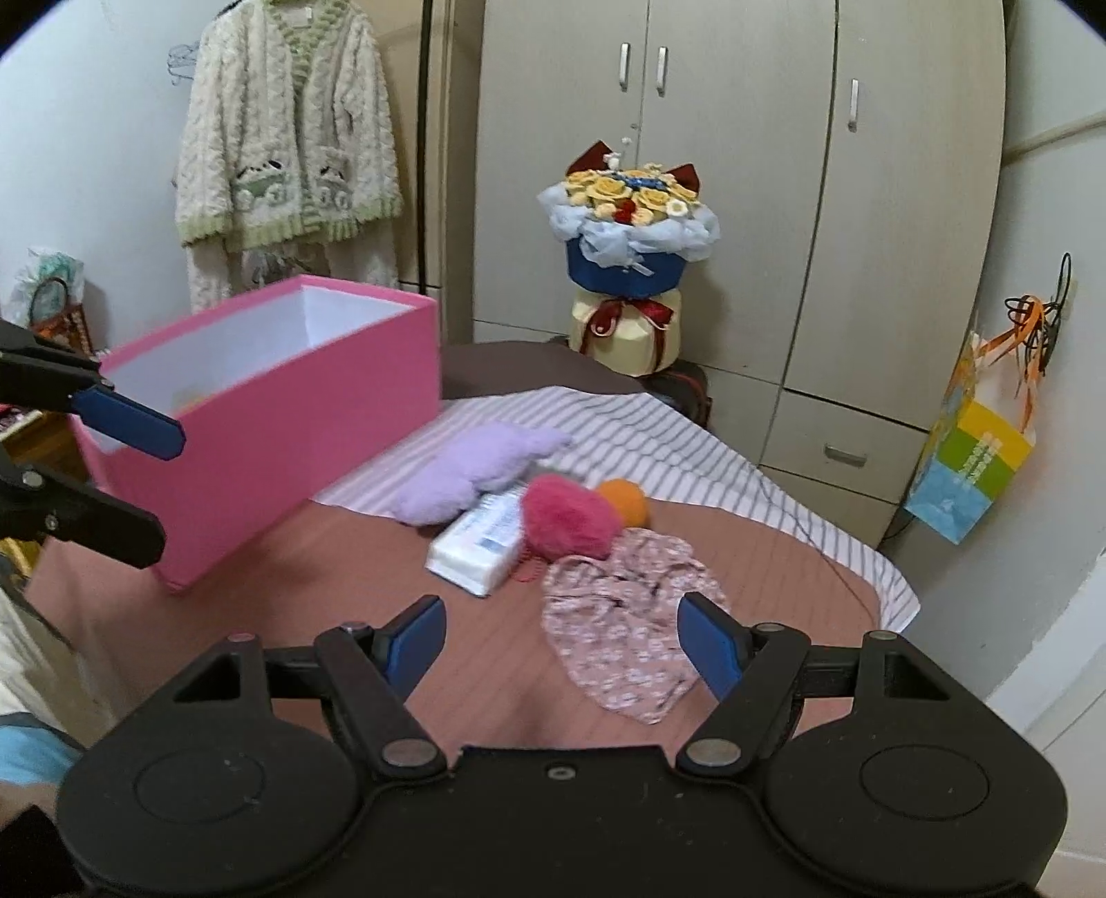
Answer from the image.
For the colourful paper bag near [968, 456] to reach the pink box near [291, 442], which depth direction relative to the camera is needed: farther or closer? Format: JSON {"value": "closer"}
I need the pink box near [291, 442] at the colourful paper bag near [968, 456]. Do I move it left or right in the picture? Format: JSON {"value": "right"}
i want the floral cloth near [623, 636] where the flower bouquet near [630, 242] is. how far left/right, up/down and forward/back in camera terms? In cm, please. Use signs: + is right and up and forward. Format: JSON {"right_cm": 6.8, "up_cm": 41.3, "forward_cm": 42.3}
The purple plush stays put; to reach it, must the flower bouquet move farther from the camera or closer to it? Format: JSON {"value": "closer"}
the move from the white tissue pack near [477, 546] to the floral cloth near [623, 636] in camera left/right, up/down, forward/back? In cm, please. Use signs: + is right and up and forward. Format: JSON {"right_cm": 7.7, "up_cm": -3.8, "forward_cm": -5.0}
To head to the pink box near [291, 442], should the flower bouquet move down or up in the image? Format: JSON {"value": "down"}
